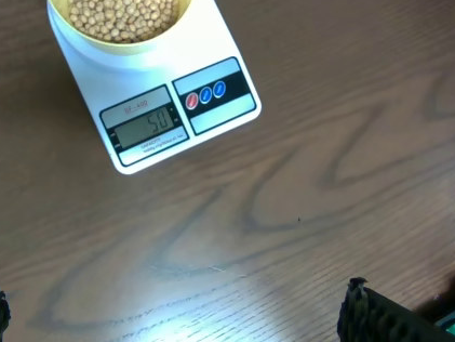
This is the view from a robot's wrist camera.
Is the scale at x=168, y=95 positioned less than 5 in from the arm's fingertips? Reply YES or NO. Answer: NO.
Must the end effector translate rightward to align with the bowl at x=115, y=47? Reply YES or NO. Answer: NO.
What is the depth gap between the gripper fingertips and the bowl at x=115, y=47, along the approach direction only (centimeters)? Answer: 21.6
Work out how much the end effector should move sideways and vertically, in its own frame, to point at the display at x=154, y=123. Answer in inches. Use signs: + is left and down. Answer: 0.8, 0.8
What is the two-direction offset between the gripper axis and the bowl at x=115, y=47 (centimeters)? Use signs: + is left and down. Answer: 4.7, -4.7
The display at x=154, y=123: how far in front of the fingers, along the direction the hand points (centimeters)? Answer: 24.2
